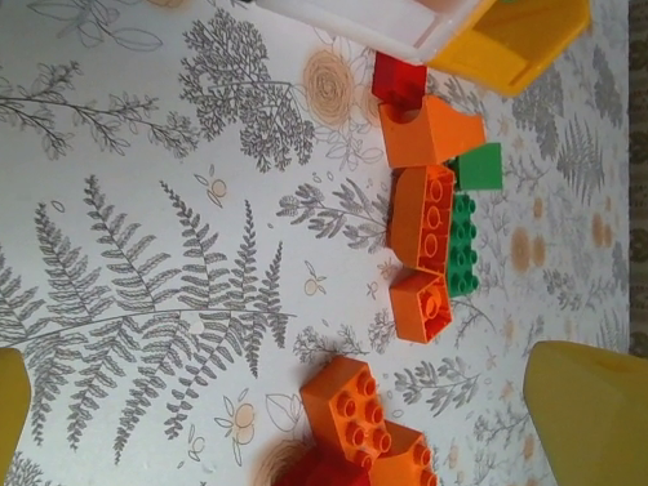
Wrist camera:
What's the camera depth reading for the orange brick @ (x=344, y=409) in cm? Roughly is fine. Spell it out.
Twenty-three centimetres.
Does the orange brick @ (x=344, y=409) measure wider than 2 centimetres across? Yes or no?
Yes.
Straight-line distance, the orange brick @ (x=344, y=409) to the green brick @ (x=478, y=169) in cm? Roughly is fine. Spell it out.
Eighteen centimetres.
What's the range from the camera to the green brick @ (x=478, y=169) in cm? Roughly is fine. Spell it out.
Thirty-three centimetres.
